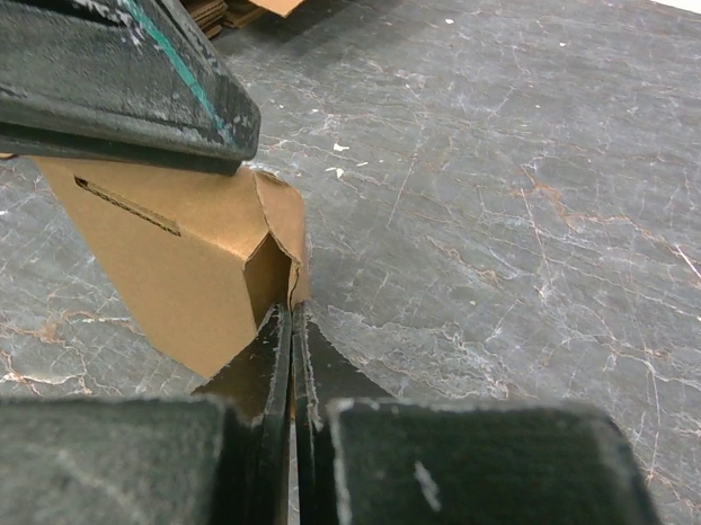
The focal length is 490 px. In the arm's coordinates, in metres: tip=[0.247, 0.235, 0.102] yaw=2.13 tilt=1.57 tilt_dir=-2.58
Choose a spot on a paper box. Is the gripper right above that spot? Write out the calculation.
Paper box: pixel (195, 237)
Going straight down, the gripper lands at: (292, 310)
Error right in the picture ≈ -0.023 m
Error up in the picture ≈ 0.000 m
Picture right, in the arm's axes = (cos(yaw), sin(yaw)) = (cos(2.13), sin(2.13)) = (-0.531, 0.848)
Picture up, in the arm's axes = (-sin(yaw), cos(yaw)) = (-0.848, -0.531)
Move = error right × picture right + error up × picture up = -0.023 × (-0.531, 0.848) + 0.000 × (-0.848, -0.531) = (0.012, -0.020) m
New position = tip + move = (0.247, 0.235) + (0.012, -0.020) = (0.259, 0.215) m
Distance to move = √(0.012² + (-0.020)²) = 0.023 m
Lined up (within 0.02 m)? 0.023 ≥ 0.02, so no
